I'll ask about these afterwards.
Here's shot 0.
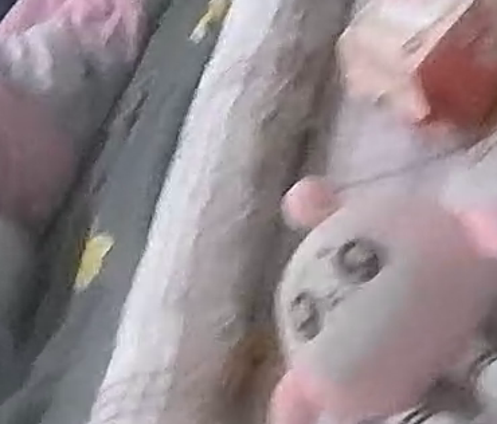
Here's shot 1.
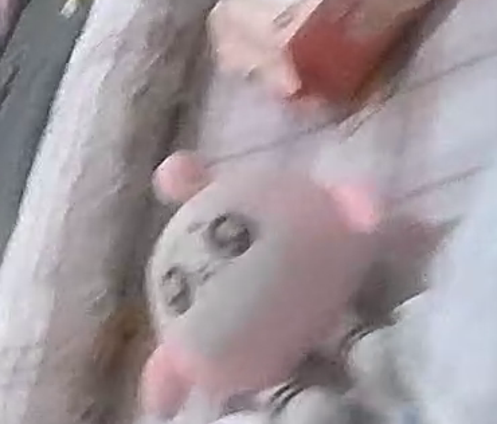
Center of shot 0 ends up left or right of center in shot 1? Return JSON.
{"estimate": "left"}
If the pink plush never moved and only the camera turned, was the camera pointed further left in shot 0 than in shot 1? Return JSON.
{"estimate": "yes"}
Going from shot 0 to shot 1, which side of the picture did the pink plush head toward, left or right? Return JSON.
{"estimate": "left"}
